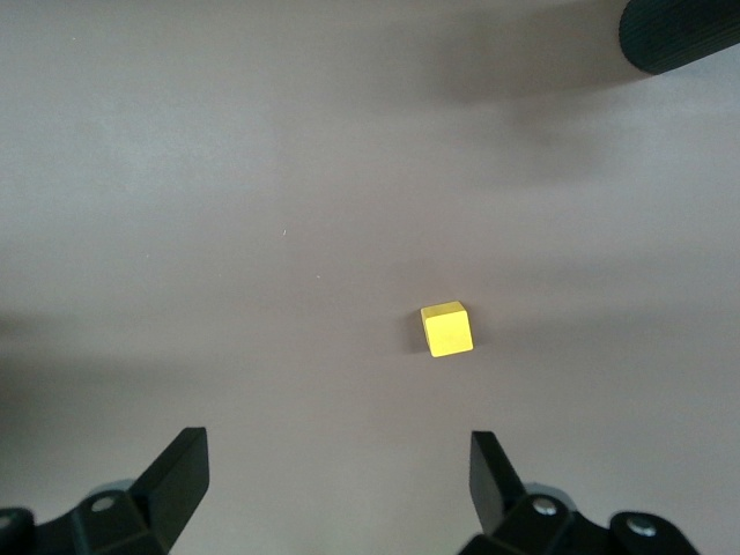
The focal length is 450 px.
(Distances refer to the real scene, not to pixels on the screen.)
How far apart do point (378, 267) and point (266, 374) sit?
0.203 metres

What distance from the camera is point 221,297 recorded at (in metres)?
0.563

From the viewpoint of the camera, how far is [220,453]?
0.609 m

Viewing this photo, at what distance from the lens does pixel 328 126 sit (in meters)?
0.522

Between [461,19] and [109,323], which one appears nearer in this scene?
[461,19]

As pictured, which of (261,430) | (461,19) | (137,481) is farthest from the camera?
(261,430)

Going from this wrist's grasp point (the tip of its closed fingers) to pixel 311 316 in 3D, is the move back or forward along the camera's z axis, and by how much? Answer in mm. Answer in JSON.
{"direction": "forward", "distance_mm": 405}

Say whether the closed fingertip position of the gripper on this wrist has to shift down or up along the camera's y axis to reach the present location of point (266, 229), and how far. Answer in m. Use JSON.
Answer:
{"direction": "up", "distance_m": 0.120}

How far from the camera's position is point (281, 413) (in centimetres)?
59.7

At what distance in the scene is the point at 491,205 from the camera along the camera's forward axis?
54.0 cm

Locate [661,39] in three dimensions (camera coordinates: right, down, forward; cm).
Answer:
(28.2, -23.4, 43.2)

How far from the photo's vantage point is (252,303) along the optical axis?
0.565m

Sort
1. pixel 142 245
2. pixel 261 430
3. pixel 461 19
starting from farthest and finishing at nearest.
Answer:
1. pixel 261 430
2. pixel 142 245
3. pixel 461 19

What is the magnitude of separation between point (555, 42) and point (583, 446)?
515mm

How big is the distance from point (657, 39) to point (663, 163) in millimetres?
149

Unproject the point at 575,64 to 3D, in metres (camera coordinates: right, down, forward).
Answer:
(0.232, -0.246, 0.508)

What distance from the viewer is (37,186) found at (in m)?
0.535

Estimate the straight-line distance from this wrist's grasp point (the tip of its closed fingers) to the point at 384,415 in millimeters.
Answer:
451

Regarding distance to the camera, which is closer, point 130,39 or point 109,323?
point 130,39

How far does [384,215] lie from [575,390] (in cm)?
34.2

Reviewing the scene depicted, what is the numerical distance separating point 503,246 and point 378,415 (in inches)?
10.78

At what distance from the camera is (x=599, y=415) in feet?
1.959

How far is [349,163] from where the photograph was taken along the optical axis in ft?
1.739

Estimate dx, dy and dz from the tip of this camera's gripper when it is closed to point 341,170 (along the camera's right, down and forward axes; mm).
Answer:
(-26, -189, 368)

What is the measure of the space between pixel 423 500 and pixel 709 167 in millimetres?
562

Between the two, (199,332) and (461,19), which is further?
(199,332)

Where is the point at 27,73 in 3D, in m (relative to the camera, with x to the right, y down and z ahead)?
(-0.396, -0.236, 0.509)
